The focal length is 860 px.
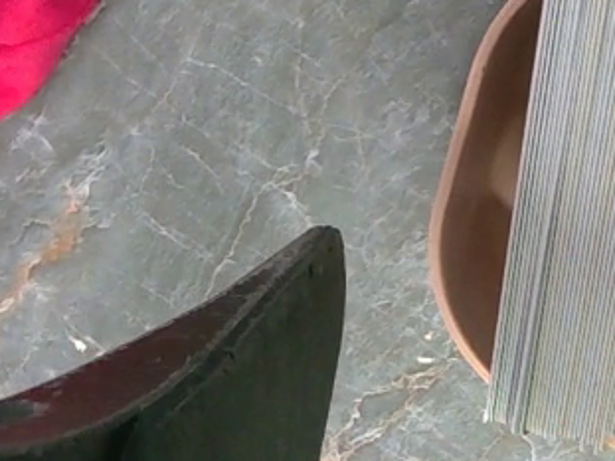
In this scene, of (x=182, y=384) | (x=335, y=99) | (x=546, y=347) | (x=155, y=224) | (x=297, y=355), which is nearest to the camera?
(x=182, y=384)

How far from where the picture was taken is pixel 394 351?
0.763 feet

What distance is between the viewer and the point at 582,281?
14.3cm

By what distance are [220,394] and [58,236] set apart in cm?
18.1

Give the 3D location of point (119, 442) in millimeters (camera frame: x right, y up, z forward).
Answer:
(-14, -16, 74)

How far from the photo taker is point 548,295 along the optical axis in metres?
0.15

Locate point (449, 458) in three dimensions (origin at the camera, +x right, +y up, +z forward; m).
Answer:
(0.039, -0.062, 0.237)

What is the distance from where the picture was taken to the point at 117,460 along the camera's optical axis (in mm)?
73

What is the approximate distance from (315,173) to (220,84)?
3.3cm

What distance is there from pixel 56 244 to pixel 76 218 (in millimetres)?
11

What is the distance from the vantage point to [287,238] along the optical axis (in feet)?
0.77

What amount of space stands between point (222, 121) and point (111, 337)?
77 millimetres

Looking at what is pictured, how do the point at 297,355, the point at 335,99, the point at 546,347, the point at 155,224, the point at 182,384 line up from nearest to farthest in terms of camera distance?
1. the point at 182,384
2. the point at 297,355
3. the point at 546,347
4. the point at 335,99
5. the point at 155,224

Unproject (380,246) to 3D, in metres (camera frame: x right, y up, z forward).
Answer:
(0.019, -0.004, 0.223)

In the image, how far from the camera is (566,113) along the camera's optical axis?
0.440 feet

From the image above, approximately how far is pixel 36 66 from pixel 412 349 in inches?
4.75

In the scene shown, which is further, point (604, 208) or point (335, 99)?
point (335, 99)

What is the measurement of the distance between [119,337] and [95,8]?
94mm

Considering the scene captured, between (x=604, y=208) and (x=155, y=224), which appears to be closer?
(x=604, y=208)

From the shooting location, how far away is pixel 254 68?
22.1cm

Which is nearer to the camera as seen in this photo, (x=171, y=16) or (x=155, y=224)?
(x=171, y=16)

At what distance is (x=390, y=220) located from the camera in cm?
21.9

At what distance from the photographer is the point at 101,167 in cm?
25.0
